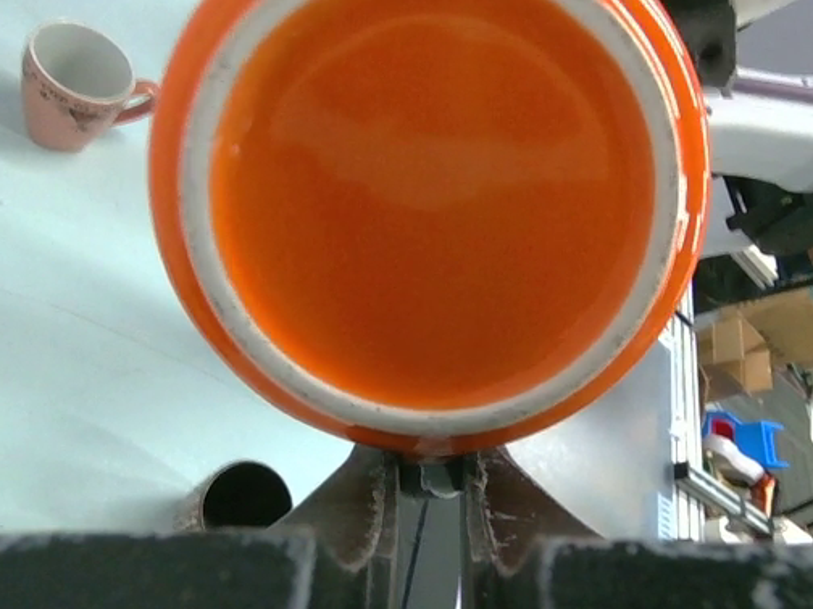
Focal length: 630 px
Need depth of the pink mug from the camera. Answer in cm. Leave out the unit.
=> 46.0
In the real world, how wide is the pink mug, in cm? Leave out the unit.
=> 8.5
